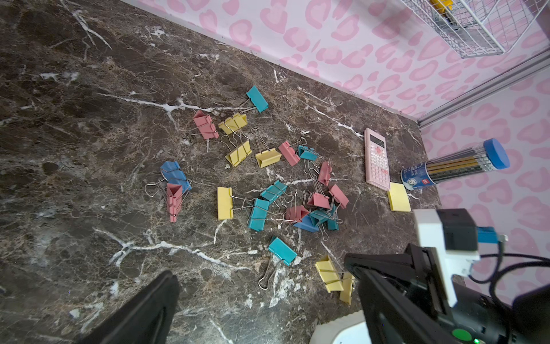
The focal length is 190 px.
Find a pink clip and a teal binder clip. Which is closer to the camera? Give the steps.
Pink clip: at (335, 190), depth ≈ 44.0 cm
Teal binder clip: at (279, 248), depth ≈ 34.8 cm
Comparison: 34.8 < 44.0
Answer: teal binder clip
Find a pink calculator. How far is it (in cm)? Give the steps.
Position in the image: (377, 171)
Edges: (374, 131), (378, 187)
Size in pixels = √((378 - 374)² + (187 - 131)²) = 56 px
Actual size ≈ 16.5 cm
Depth = focal length · actual size / size in pixels = 190 · 16.5 / 56 = 56.0 cm
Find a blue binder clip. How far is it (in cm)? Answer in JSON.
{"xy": [306, 153], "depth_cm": 43.2}
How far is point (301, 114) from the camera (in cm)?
49.2
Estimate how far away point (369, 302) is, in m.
0.091
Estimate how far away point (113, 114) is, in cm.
30.8
